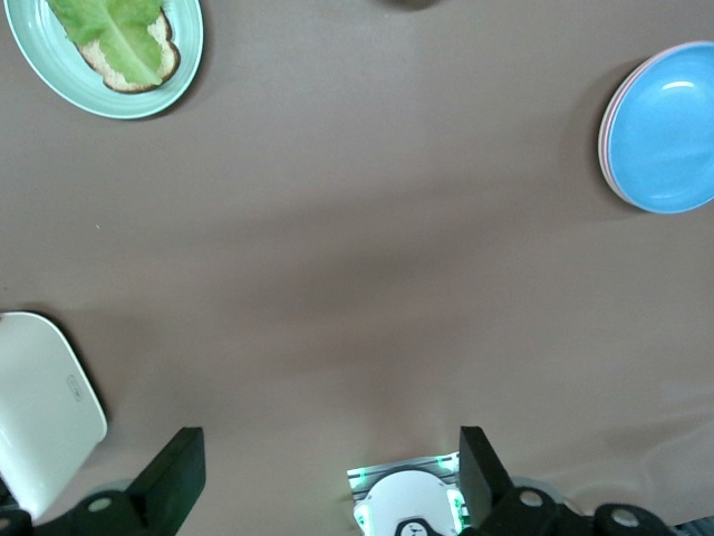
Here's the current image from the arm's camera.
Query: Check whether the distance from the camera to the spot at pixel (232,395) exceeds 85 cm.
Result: No
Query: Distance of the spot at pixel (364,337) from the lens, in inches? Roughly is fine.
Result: 25 in from the camera.
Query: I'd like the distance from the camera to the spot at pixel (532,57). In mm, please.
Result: 518 mm.
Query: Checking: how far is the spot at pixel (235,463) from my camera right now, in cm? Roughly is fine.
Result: Somewhere near 71 cm.
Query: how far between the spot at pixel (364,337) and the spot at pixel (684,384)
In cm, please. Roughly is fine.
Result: About 54 cm.
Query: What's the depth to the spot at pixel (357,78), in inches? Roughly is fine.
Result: 20 in or so.
